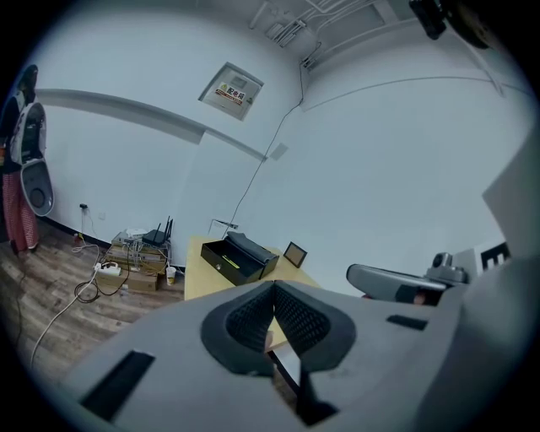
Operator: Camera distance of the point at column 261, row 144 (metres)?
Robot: Approximately 1.187 m.
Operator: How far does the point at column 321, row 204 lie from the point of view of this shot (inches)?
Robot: Approximately 29.0 in.
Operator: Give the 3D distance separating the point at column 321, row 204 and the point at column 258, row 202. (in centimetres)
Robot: Approximately 73.1 cm.
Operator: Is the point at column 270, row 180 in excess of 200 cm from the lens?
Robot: No.
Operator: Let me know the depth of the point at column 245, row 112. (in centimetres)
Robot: Approximately 105.3 cm.
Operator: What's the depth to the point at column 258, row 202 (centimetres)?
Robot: Approximately 131.9 cm.
